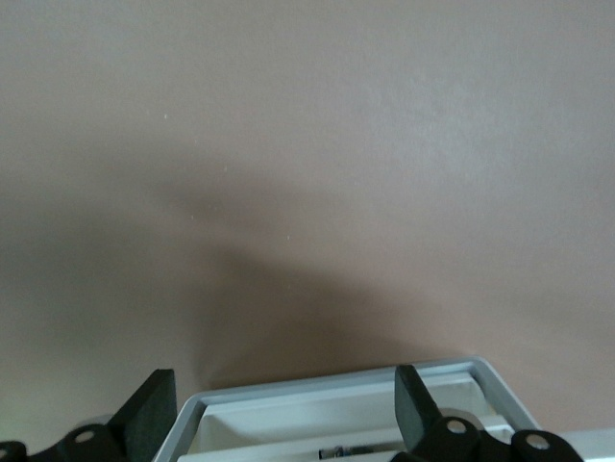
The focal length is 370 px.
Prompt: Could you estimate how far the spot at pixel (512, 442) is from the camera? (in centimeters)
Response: I'd estimate 10.0 cm.

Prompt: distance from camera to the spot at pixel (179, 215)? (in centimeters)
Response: The spot at pixel (179, 215) sits about 32.4 cm away.

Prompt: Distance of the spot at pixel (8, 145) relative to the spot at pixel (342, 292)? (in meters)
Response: Close to 0.313 m.

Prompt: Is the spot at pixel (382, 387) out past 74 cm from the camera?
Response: nope

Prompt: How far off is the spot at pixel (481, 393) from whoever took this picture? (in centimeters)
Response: I'd say 31.6 cm.

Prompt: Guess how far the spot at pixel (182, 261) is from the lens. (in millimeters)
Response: The depth is 334 mm.

